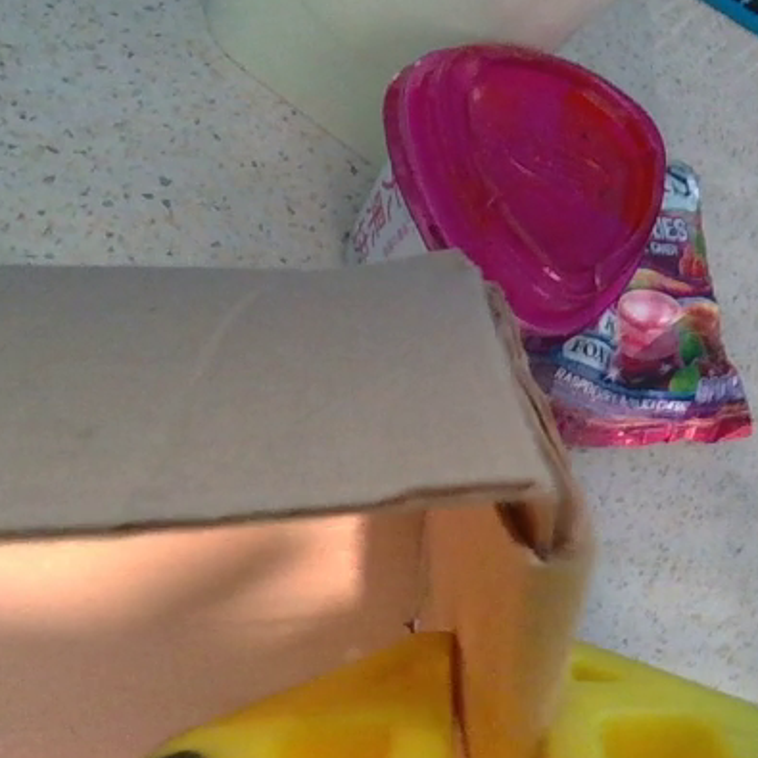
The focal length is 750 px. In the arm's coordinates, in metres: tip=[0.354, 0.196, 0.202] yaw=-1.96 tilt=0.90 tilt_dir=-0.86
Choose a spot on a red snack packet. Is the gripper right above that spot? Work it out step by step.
Red snack packet: at (645, 361)
Spot straight below the gripper: (212, 652)
Gap right in the picture: about 0.172 m
Gap up in the picture: about 0.124 m
Picture right, in the arm's axes = (cos(yaw), sin(yaw)) = (cos(-1.96), sin(-1.96)) = (-0.379, -0.925)
Picture up, in the arm's axes = (-sin(yaw), cos(yaw)) = (0.925, -0.379)
Move = gap right * picture right + gap up * picture up = 0.172 * (-0.379, -0.925) + 0.124 * (0.925, -0.379) = (0.050, -0.206) m
Goal = tip + move = (0.354, 0.196) + (0.050, -0.206) = (0.404, -0.010) m
Distance to move = sqrt(0.050^2 + (-0.206)^2) = 0.212 m
Lined up (within 0.02 m)? 0.212 >= 0.02, so no
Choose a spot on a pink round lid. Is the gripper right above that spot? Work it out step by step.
Pink round lid: at (528, 158)
Spot straight below the gripper: (212, 652)
Gap right in the picture: about 0.059 m
Gap up in the picture: about 0.144 m
Picture right, in the arm's axes = (cos(yaw), sin(yaw)) = (cos(-1.96), sin(-1.96)) = (-0.379, -0.925)
Picture up, in the arm's axes = (-sin(yaw), cos(yaw)) = (0.925, -0.379)
Move = gap right * picture right + gap up * picture up = 0.059 * (-0.379, -0.925) + 0.144 * (0.925, -0.379) = (0.111, -0.109) m
Goal = tip + move = (0.354, 0.196) + (0.111, -0.109) = (0.465, 0.087) m
Distance to move = sqrt(0.111^2 + (-0.109)^2) = 0.156 m
Lined up (within 0.02 m)? 0.156 >= 0.02, so no
